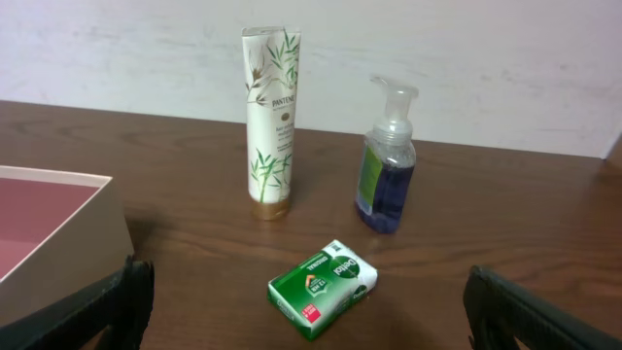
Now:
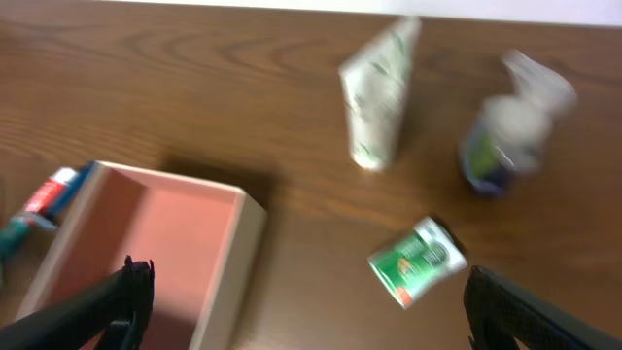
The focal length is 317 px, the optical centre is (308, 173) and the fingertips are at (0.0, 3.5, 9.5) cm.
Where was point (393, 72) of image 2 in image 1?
[282, 65]
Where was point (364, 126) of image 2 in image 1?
[260, 114]
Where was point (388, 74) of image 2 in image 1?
[278, 63]
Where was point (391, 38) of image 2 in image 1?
[282, 31]
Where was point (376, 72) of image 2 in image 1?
[268, 52]
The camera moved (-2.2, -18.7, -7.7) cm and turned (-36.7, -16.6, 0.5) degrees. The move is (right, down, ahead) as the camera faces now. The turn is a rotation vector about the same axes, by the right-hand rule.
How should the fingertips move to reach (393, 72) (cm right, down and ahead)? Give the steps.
Same point in image 1: (282, 65)
Lens distortion: small
Corrected for the turn = (282, 65) rotated by (36.7, 16.6, -0.5) degrees = (390, -299)
Disparity in y = -299 − 72 = -371 px
Pixels from centre = -299 − 173 = -472 px
Depth = (focal length × move down − pixels from centre × move ahead) / disparity = (317 × (-18.7) − (-472) × (-7.7)) / (-371) = (-5927.9 − 3634.4) / (-371) = -9562.3 / (-371) = 25.8 cm
Right of the camera = (x − centre x) × depth / focal length = (393 − 308) × 25.8 / 317 = 6.9 cm
Down from the camera = (y − centre y) × depth / focal length = (72 − 173) × 25.8 / 317 = -8.2 cm
Offset = (right, down, depth) − fingertips = (6.9, -8.2, 25.8) − (0.0, 3.5, 9.5) = (6.9, -11.7, 16.3) cm
Between the fingers? no
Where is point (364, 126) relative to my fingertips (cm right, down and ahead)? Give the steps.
Same point in image 1: (260, 114)
Lens distortion: small
Corrected for the turn = (260, 114) rotated by (36.7, 16.6, -0.5) degrees = (354, -170)
Disparity in y = -170 − 126 = -296 px
Pixels from centre = -170 − 173 = -343 px
Depth = (focal length × move down − pixels from centre × move ahead) / disparity = (317 × (-18.7) − (-343) × (-7.7)) / (-296) = (-5927.9 − 2641.1) / (-296) = -8569 / (-296) = 28.9 cm
Right of the camera = (x − centre x) × depth / focal length = (364 − 308) × 28.9 / 317 = 5.1 cm
Down from the camera = (y − centre y) × depth / focal length = (126 − 173) × 28.9 / 317 = -4.3 cm
Offset = (right, down, depth) − fingertips = (5.1, -4.3, 28.9) − (0.0, 3.5, 9.5) = (5.1, -7.8, 19.4) cm
Between the fingers? no
